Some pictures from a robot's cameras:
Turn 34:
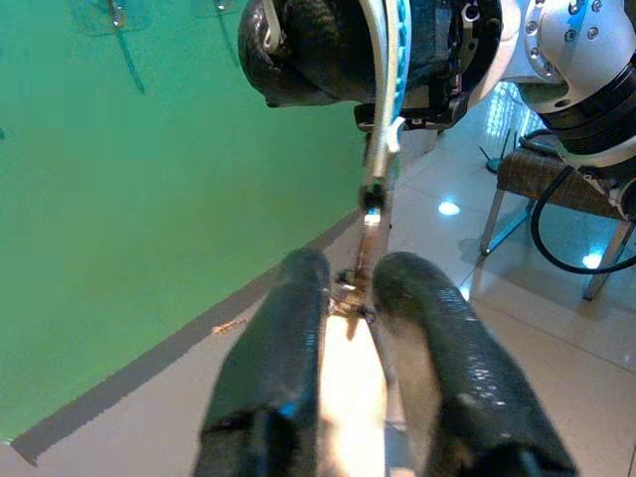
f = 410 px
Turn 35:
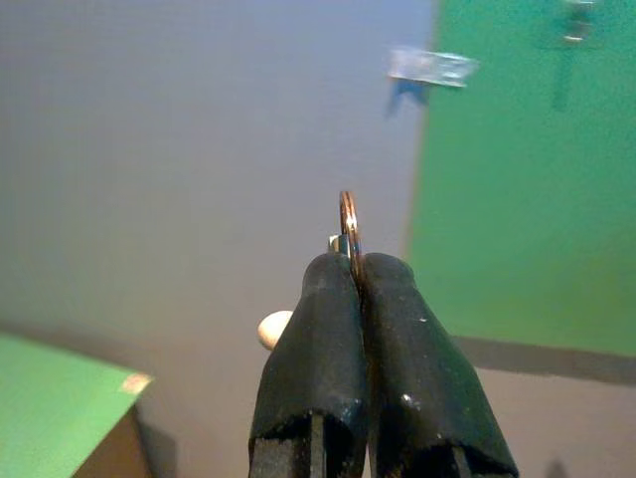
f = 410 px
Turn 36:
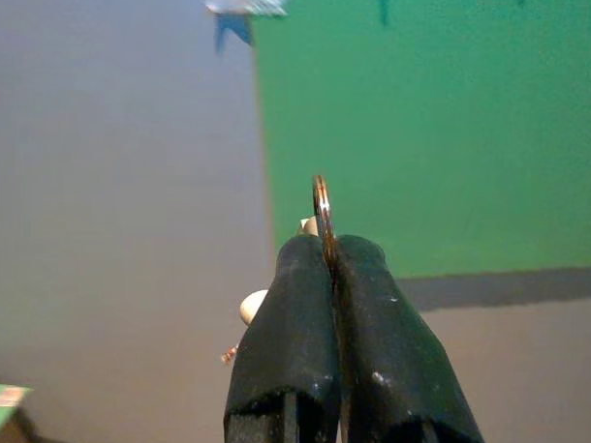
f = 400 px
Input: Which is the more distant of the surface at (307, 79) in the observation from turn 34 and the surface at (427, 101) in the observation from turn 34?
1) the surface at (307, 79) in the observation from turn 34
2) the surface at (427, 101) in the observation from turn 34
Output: 2)
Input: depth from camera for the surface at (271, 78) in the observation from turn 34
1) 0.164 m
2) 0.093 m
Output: 2)
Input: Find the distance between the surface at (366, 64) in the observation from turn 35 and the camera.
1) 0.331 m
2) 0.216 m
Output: 1)
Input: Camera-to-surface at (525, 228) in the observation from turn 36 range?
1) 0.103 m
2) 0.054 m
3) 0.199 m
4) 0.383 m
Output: 4)
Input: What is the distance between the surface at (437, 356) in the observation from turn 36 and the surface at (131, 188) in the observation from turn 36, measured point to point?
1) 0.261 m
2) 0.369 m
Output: 2)
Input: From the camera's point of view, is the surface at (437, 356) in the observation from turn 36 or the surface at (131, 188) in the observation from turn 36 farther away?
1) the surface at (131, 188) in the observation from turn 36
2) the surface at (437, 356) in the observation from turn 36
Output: 1)
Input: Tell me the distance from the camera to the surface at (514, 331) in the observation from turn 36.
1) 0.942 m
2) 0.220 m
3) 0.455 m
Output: 3)
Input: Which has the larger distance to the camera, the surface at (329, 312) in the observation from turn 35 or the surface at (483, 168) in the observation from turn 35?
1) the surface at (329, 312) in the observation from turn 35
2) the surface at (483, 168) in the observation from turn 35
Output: 2)
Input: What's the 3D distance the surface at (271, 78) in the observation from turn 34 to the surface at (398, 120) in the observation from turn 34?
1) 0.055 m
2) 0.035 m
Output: 2)
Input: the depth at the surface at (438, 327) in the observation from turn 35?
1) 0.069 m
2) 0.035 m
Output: 1)
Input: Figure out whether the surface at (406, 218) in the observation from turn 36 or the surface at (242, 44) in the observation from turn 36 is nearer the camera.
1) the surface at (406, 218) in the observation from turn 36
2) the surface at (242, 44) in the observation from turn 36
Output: 2)
